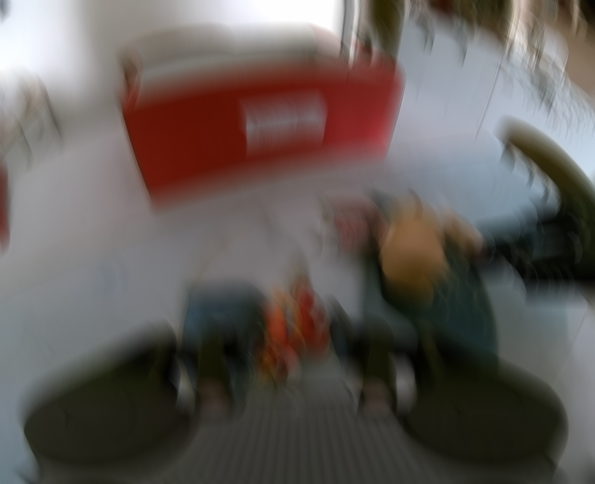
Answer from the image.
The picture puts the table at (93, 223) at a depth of 22.8 centimeters.
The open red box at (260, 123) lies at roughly 23.4 centimeters from the camera.
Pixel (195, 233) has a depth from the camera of 22.7 centimeters.
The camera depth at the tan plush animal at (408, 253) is 16.8 centimeters.
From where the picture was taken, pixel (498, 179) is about 32.2 centimeters away.
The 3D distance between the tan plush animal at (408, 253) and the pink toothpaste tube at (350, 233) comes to 5.2 centimeters.
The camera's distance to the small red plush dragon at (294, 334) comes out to 14.6 centimeters.
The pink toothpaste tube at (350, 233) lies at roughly 20.7 centimeters from the camera.
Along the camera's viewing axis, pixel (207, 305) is 18.6 centimeters out.
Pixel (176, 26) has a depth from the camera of 72.3 centimeters.
